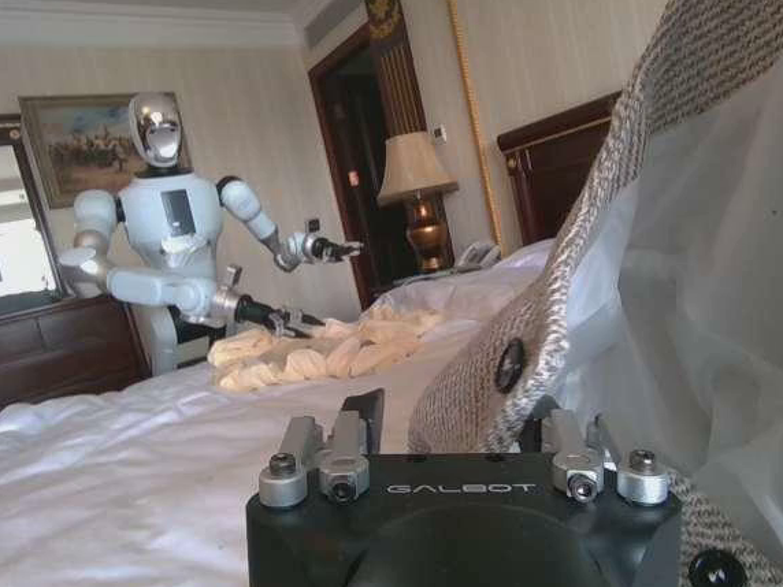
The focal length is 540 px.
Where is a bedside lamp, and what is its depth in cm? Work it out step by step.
Position in the image: (418, 181)
Edges: (411, 243), (425, 133)
Apparent size = √((425 − 411)² + (243 − 133)²) = 111 px
Real size ≈ 57.0 cm
Depth = focal length × real size ÷ apparent size = 540 × 57.0 ÷ 111 = 277.3 cm
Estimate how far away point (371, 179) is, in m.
3.979
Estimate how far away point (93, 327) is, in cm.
265.7
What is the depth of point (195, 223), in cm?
165.8
